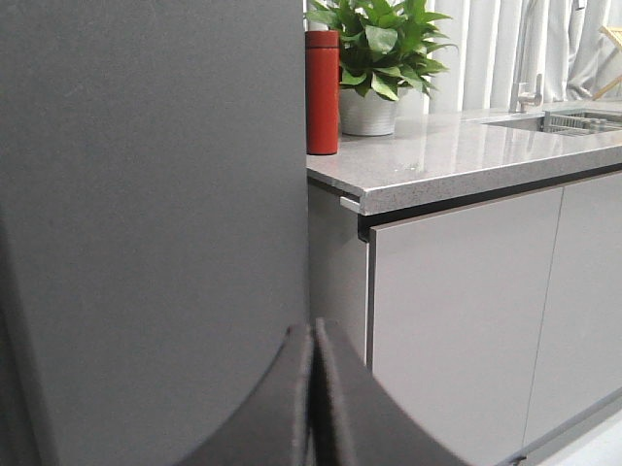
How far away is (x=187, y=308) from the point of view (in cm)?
67.9

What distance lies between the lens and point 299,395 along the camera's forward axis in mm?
84

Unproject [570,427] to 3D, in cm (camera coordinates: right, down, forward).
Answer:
(75.7, 59.5, 139.3)

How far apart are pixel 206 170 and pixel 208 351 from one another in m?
0.274

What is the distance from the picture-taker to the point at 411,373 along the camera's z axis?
0.921 metres

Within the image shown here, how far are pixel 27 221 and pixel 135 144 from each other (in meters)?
0.147

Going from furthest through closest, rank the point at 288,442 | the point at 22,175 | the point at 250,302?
the point at 250,302, the point at 22,175, the point at 288,442

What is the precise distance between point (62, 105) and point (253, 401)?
54.1 centimetres

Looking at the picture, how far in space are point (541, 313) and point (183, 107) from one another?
91.0 centimetres

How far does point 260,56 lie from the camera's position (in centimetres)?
64.3

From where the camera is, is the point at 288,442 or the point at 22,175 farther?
the point at 22,175

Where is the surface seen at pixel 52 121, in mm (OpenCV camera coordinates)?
(-279, -110, 529)

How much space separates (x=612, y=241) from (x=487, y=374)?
460 millimetres

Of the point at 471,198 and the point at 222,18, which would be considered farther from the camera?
the point at 471,198

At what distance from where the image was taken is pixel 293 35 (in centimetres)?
66.3

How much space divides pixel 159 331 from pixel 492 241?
2.090ft

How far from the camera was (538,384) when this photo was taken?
1163mm

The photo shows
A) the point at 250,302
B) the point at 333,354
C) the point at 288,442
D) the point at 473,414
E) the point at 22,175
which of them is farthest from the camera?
the point at 473,414

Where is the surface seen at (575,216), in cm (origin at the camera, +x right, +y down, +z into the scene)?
(58.2, -1.0, 104.9)

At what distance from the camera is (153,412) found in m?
0.689

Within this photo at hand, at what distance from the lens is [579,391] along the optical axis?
50.49 inches

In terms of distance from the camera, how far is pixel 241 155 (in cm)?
67.0

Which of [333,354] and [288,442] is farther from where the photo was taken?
[333,354]
